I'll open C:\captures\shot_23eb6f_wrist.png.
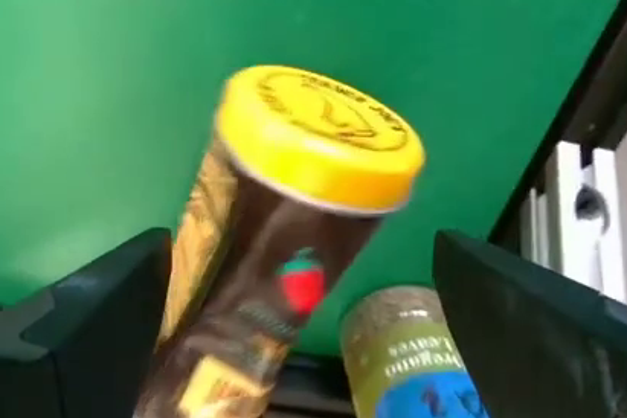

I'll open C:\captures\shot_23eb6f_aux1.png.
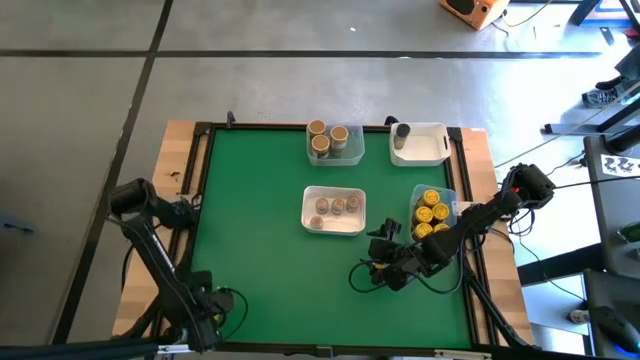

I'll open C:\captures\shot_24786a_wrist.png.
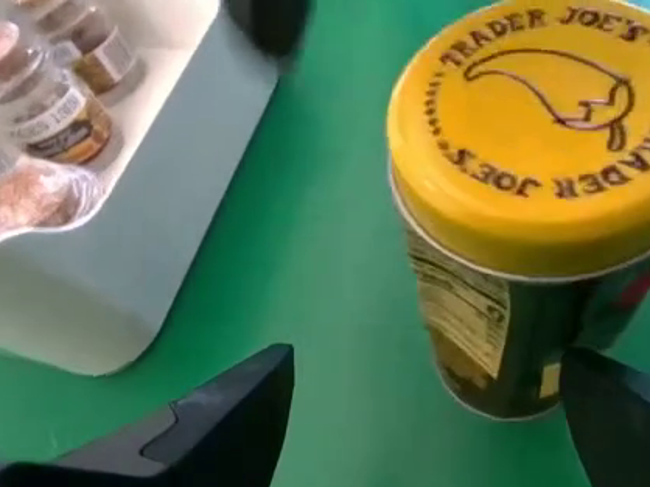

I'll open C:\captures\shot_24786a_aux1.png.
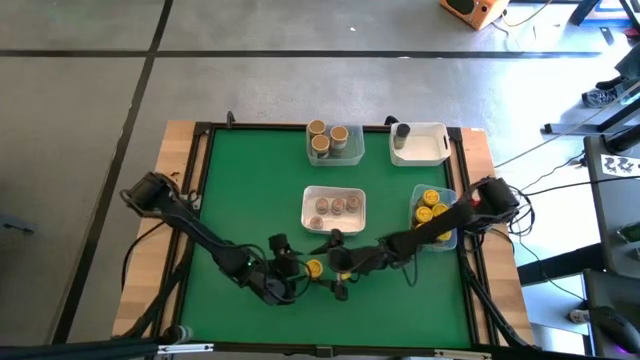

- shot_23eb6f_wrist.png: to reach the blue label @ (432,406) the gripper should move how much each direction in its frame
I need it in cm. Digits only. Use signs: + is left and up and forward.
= -4, -5, +0
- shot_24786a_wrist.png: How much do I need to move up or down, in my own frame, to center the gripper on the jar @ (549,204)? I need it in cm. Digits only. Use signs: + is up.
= +4
